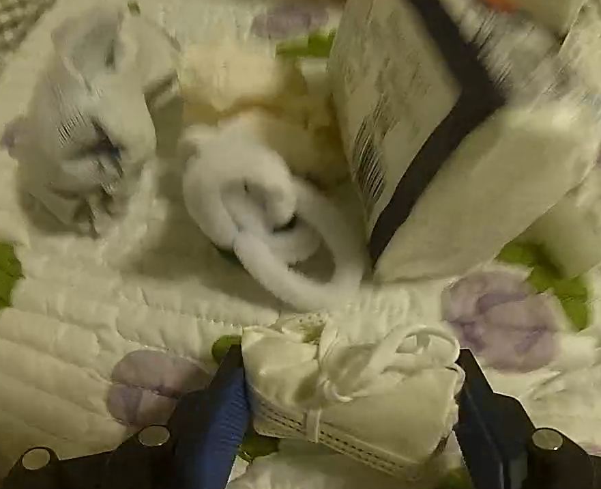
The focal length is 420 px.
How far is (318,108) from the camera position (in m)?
0.177

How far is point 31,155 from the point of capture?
5.31 inches

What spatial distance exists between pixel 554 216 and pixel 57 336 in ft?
0.657

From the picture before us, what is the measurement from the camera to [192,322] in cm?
13.7

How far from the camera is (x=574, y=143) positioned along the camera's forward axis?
84 mm

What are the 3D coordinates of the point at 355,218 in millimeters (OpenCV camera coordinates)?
(19, -9, 146)

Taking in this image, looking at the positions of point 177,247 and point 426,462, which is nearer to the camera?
point 426,462

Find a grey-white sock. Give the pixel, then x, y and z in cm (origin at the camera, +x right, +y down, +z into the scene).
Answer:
(93, 117), at (-6.7, -4.0, 11.9)

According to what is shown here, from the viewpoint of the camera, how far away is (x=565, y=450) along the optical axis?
0.063 meters

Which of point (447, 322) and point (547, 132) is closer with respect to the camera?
point (547, 132)

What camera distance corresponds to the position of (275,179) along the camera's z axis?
0.375 feet

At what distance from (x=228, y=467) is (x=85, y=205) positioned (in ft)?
0.366

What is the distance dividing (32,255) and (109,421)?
3.14 inches

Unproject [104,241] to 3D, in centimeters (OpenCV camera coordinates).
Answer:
(-8.0, -0.1, 15.8)

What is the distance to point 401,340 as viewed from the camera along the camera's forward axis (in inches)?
3.89

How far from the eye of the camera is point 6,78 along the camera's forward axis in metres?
0.226

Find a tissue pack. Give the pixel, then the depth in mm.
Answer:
(447, 117), 90 mm

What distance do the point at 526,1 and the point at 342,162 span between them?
0.507 ft

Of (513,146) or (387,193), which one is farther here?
(387,193)
